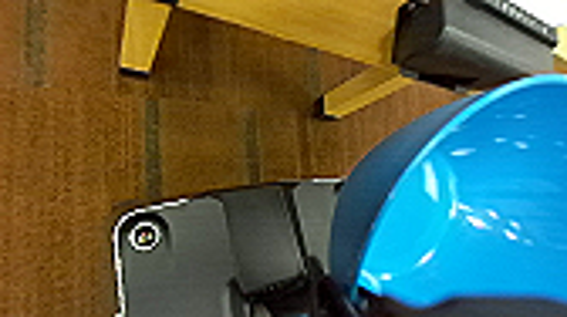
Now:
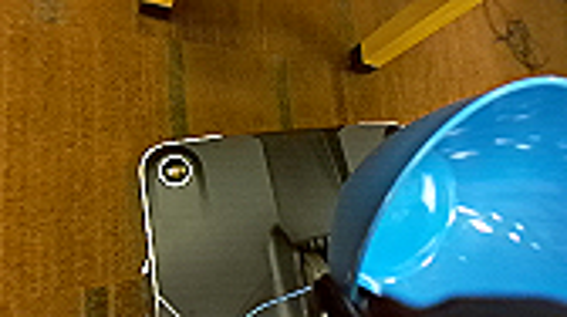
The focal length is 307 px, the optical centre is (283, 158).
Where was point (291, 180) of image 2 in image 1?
[249, 235]
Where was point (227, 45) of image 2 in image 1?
[201, 99]
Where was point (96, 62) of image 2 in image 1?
[78, 121]
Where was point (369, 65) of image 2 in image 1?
[332, 116]
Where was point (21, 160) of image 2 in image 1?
[7, 214]
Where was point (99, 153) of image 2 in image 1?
[79, 204]
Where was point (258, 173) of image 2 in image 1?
[218, 234]
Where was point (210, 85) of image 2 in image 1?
[184, 138]
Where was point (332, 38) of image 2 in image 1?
[298, 89]
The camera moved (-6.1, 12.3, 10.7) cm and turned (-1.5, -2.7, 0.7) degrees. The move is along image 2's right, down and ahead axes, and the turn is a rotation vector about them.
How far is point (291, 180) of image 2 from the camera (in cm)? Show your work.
In image 1: (249, 235)
Lens distortion: small
With the camera's turn undone = (249, 235) rotated by (1.5, 2.7, -0.7) degrees = (265, 227)
Shift in y = 227 - 180 = 47 px
Pixels from centre = 227 - 158 = 69 px
Depth = (focal length × move down - pixels from centre × move ahead) / shift = (307 × 12.3 - 69 × 10.7) / 47 = (3776.1 - 738.3) / 47 = 3037.8 / 47 = 64.6 cm
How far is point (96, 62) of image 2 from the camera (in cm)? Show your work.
In image 1: (78, 121)
Lens distortion: small
With the camera's turn undone = (78, 121) rotated by (1.5, 2.7, -0.7) degrees = (97, 116)
Shift in y = 116 - 62 = 54 px
Pixels from centre = 116 - 158 = -42 px
Depth = (focal length × move down - pixels from centre × move ahead) / shift = (307 × 12.3 - (-42) × 10.7) / 54 = (3776.1 - (-449.4)) / 54 = 4225.5 / 54 = 78.2 cm
